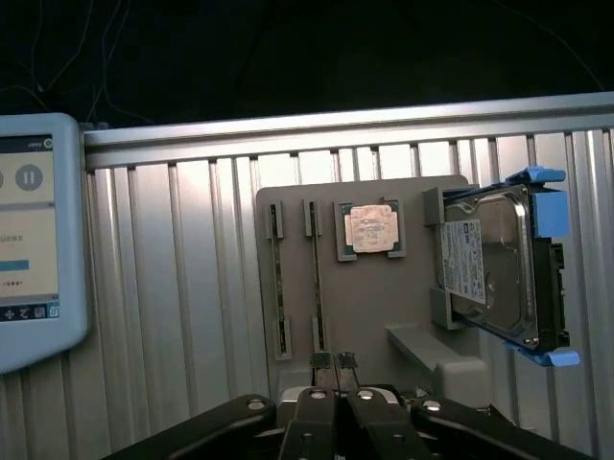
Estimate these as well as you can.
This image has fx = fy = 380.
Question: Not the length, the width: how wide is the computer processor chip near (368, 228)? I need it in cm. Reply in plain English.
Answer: The width of the computer processor chip near (368, 228) is 4.8 cm.

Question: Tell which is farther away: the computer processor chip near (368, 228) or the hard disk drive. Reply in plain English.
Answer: For the computer processor chip near (368, 228) versus the hard disk drive, the deeper object is the computer processor chip.

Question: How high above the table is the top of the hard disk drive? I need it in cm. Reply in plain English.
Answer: The top of the hard disk drive is 15.9 cm above the table.

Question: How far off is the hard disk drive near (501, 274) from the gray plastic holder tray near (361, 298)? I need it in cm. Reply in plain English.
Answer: Going straight from the gray plastic holder tray near (361, 298) to the hard disk drive near (501, 274) covers 14.3 cm.

